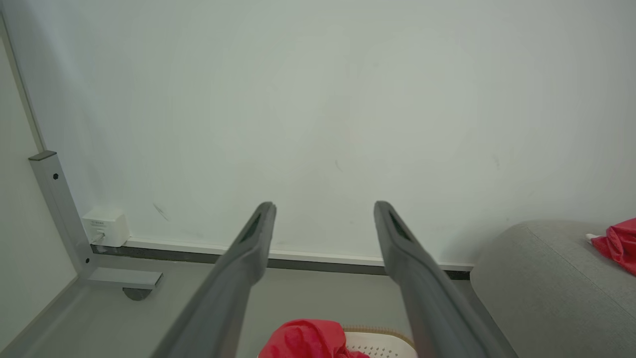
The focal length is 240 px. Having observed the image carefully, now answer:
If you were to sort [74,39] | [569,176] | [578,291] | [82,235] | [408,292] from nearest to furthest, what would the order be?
[408,292] → [578,291] → [74,39] → [82,235] → [569,176]

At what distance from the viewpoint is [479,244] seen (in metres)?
0.776

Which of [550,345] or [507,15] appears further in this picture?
[507,15]

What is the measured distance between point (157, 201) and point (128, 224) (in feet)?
0.429

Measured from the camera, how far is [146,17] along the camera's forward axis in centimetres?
46.7

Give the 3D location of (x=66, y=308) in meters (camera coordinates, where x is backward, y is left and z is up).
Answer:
(-0.550, 0.614, -0.289)

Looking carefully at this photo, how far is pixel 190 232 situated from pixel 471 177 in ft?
2.686

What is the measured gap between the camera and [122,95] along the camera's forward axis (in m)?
0.530

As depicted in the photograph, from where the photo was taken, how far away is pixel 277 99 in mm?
551

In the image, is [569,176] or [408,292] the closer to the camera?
[408,292]

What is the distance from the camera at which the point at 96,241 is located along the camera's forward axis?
0.643 m

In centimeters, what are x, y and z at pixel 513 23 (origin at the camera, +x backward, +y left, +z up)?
(-49.6, -42.0, 36.1)

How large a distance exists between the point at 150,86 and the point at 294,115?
0.327m

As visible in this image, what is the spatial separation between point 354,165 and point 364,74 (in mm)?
215

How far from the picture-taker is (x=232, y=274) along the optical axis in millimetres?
71

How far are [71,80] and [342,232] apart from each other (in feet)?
2.501

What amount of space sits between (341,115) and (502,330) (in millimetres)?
636

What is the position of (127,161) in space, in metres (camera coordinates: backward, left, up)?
(-0.600, 0.483, 0.072)

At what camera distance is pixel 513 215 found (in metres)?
0.728

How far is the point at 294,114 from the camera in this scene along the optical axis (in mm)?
567

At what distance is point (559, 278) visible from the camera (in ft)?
1.501

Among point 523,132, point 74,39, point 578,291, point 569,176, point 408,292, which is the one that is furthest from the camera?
point 569,176

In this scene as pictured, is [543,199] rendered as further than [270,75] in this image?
Yes
